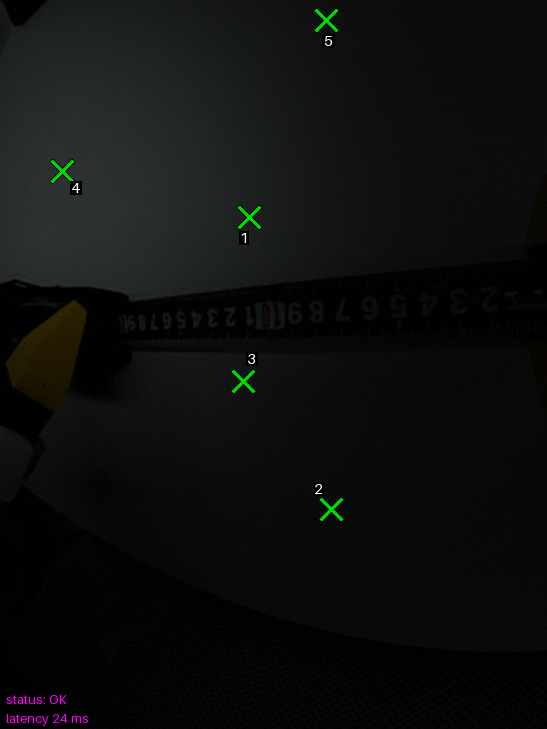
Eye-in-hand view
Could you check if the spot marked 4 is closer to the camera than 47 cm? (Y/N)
Y
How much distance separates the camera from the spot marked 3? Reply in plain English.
The spot marked 3 is at a depth of 18.1 cm.
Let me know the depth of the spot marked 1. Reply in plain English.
The spot marked 1 sits 16.6 cm from the camera.
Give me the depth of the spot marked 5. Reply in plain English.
Measured from the camera, the spot marked 5 is 13.0 cm away.
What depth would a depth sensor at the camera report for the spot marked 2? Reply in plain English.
The spot marked 2 appears at a camera distance of 16.8 cm.
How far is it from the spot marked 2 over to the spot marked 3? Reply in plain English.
Going straight from the spot marked 2 to the spot marked 3 covers 6.8 cm.
